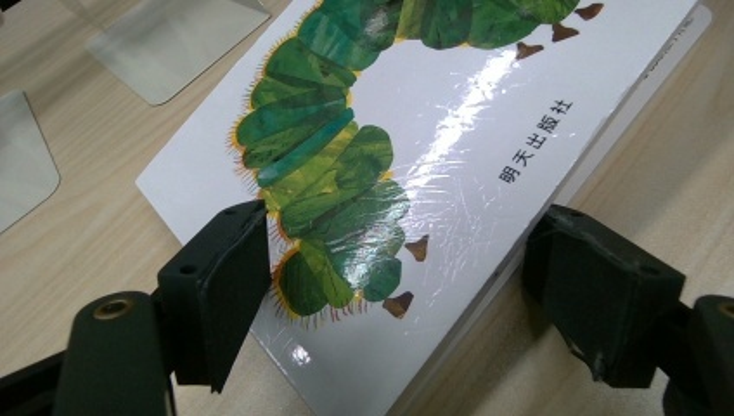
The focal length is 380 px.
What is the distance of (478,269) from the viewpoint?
78mm

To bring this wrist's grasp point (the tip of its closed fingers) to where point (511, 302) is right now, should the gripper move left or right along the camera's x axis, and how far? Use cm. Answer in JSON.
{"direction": "right", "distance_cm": 3.0}

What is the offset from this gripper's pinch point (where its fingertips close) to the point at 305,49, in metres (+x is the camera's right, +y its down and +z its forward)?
(-0.031, -0.063, 0.017)

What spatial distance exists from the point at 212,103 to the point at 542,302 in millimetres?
131

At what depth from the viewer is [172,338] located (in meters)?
0.07

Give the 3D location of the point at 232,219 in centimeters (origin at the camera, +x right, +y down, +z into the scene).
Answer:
(-3.1, 0.2, 8.6)

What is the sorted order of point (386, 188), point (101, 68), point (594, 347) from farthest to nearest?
1. point (101, 68)
2. point (386, 188)
3. point (594, 347)

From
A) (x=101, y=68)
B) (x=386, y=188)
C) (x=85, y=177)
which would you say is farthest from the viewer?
(x=101, y=68)

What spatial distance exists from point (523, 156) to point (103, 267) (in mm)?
161

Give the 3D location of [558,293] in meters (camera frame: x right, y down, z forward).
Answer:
(0.041, 0.018, 0.080)

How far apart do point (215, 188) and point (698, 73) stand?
0.16m

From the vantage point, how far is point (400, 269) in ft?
0.27

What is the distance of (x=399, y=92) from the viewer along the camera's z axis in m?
0.10

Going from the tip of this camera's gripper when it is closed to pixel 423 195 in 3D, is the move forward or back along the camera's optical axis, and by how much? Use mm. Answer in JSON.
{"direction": "back", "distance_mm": 25}

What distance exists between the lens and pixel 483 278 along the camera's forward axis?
0.08m

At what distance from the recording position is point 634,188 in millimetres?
113

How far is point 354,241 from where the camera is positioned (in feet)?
0.29

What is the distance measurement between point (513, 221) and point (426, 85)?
43 mm

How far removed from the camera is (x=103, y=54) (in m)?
0.25

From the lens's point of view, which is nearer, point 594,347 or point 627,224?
point 594,347

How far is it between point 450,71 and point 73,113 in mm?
234

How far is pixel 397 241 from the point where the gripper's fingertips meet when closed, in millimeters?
28

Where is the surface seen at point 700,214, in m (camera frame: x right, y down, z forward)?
(0.093, 0.002, 0.104)

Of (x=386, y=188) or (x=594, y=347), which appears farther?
(x=386, y=188)

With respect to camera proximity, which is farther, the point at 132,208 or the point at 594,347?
the point at 132,208

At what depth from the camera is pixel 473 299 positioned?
7.7cm
